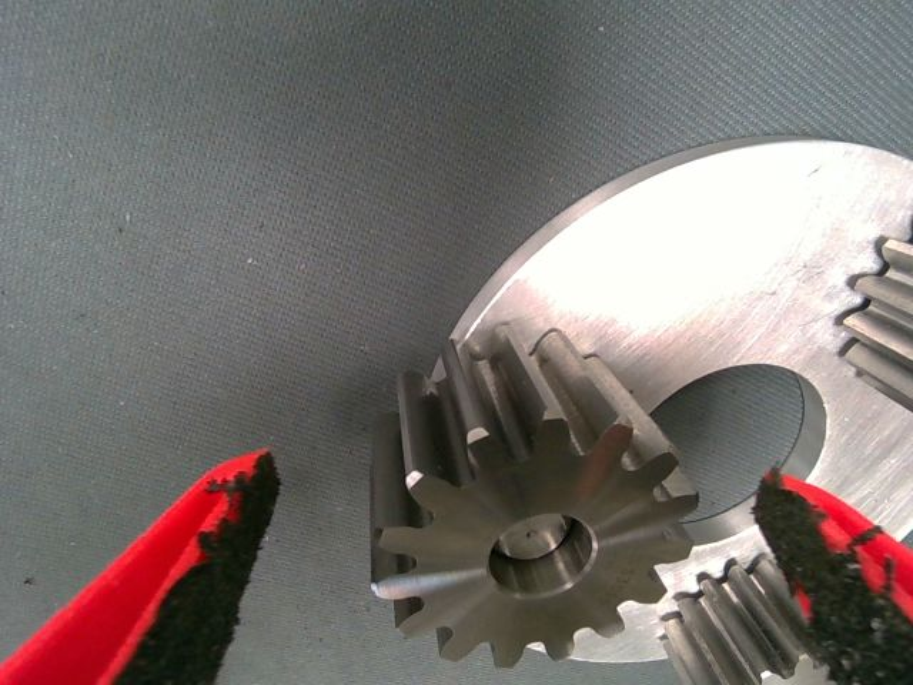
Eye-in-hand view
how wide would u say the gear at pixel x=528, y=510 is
Roughly 4.7 cm
